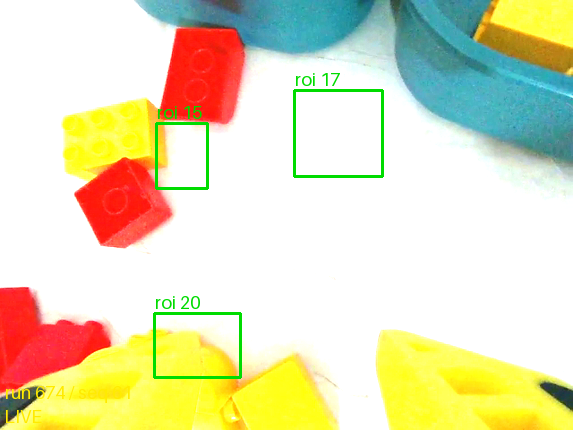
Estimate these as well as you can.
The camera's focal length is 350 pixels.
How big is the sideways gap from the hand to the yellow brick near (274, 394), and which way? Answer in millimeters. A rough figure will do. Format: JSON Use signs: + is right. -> {"right_mm": -5}
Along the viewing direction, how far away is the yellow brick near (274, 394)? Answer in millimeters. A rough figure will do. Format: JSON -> {"result_mm": 148}
